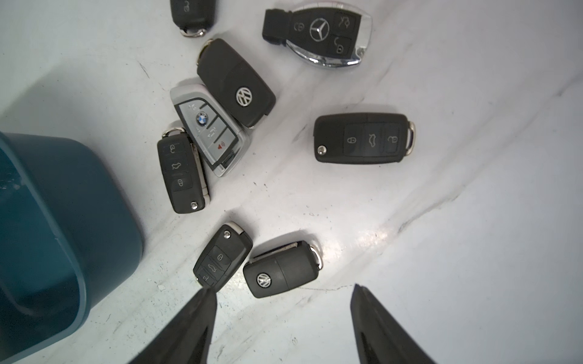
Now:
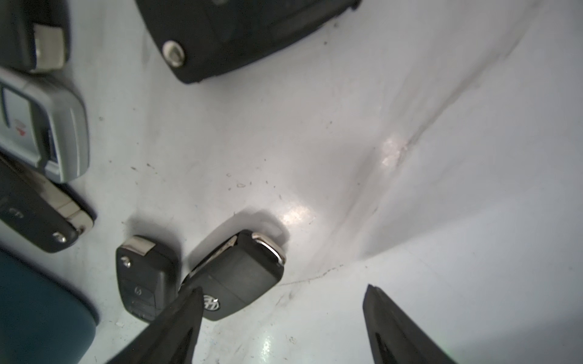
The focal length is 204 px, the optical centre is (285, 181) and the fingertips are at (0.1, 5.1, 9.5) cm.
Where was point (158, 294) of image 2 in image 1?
[234, 263]
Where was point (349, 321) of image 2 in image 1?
[342, 334]
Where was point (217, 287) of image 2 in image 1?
[276, 270]
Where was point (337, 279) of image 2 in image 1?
[345, 294]
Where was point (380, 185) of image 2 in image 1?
[387, 240]
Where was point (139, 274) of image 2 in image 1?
[229, 245]
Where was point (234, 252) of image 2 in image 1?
[297, 249]
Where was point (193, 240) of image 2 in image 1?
[264, 237]
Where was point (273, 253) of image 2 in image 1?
[318, 260]
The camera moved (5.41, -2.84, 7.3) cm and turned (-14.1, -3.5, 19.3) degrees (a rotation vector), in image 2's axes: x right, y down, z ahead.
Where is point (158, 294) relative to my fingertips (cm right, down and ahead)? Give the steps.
In image 1: (234, 263)
Lens distortion: small
Without the rotation = (234, 263) rotated by (14.1, 3.5, -19.3) degrees = (269, 218)
Parallax in x = 269 - 158 = 111 px
Pixels from centre = 269 - 285 = -16 px
Depth = (focal length * move right - pixels from centre * move ahead) / parallax = (204 * 5.41 - (-16) * 7.3) / 111 = (1103.64 - (-116.8)) / 111 = 1220.44 / 111 = 11.0 cm
Right of the camera ~ -6.8 cm
Down from the camera ~ 5.7 cm
Offset = (right, down, depth) - fingertips = (-6.8, 5.7, 11.0) - (0.1, 5.1, 9.5) = (-6.9, 0.6, 1.5) cm
Between the fingers? no
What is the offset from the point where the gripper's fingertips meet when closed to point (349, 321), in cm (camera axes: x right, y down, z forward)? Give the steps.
In image 1: (342, 334)
Lens distortion: small
Without the rotation = (342, 334) rotated by (14.1, 3.5, -19.3) degrees = (383, 245)
Parallax in y = 245 - 321 = -76 px
Pixels from centre = 245 - 181 = 64 px
Depth = (focal length * move down - pixels from centre * move ahead) / parallax = (204 * (-2.84) - 64 * 7.3) / (-76) = (-579.36 - 467.2) / (-76) = -1046.56 / (-76) = 13.8 cm
Right of the camera ~ 4.4 cm
Down from the camera ~ 8.9 cm
Offset = (right, down, depth) - fingertips = (4.4, 8.9, 13.8) - (0.1, 5.1, 9.5) = (4.3, 3.8, 4.3) cm
Between the fingers? no
